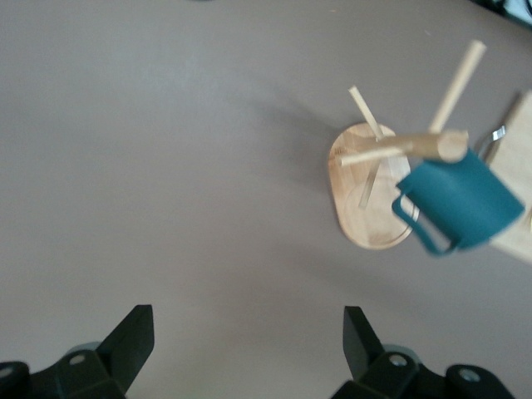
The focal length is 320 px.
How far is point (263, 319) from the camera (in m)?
0.603
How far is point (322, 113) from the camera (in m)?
0.535
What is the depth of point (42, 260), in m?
0.593
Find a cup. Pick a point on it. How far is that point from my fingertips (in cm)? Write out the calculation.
Where the fingertips would meet: pixel (248, 324), depth ≈ 16.4 cm
Cup: pixel (462, 199), depth ≈ 30.5 cm
Ahead = object depth - fingertip depth = 30.5 - 16.4 = 14.1 cm
Right of the fingertips ≈ 19.5 cm
Down from the fingertips ≈ -6.6 cm
Total distance = sqrt(ahead^2 + right^2 + down^2) = sqrt(14.1^2 + 19.5^2 + (-6.6)^2) = 25.0 cm
